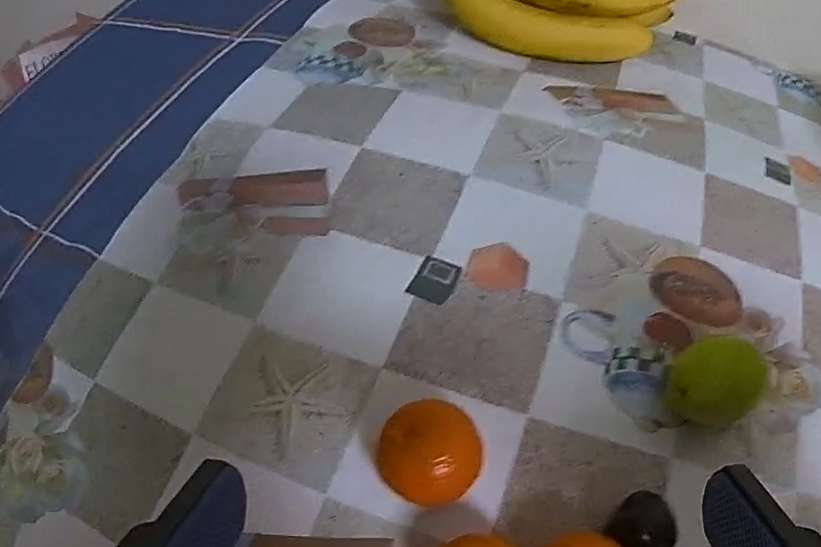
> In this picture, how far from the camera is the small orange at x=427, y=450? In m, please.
Estimated at 0.184 meters.
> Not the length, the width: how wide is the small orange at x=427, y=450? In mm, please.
38 millimeters, roughly.
